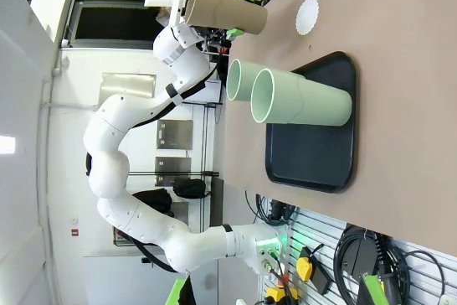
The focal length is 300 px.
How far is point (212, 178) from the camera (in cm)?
433.0
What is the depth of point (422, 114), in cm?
36.5
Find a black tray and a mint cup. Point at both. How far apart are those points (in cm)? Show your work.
Black tray: pixel (306, 157), depth ≈ 63.2 cm
Mint cup: pixel (284, 98), depth ≈ 42.6 cm
Gap in the image plane ≈ 8.2 cm
Depth gap = 63.2 − 42.6 = 20.6 cm
Straight-line distance = √(gap in the image plane² + depth gap²) = √(8.2² + 20.6²) = 22.2 cm
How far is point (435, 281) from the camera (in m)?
0.493
